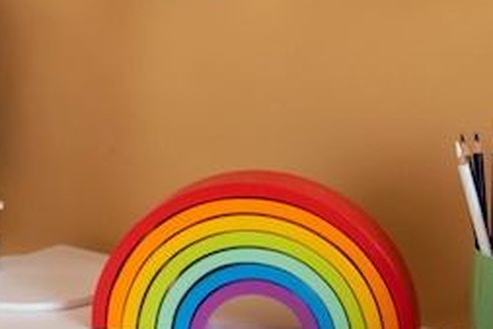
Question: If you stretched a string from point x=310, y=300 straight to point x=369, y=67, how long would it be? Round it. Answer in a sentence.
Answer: The distance separating point x=310, y=300 and point x=369, y=67 is roughly 0.2 meters.

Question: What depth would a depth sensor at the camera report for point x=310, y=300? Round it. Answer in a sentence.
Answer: In this image, the depth of point x=310, y=300 is roughly 1.4 meters.

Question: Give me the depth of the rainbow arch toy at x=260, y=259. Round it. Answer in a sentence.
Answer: The depth of the rainbow arch toy at x=260, y=259 is 1.4 meters.

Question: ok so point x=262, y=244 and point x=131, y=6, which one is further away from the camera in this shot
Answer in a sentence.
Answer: Measured from the camera, the farther of point x=262, y=244 and point x=131, y=6 is point x=131, y=6.

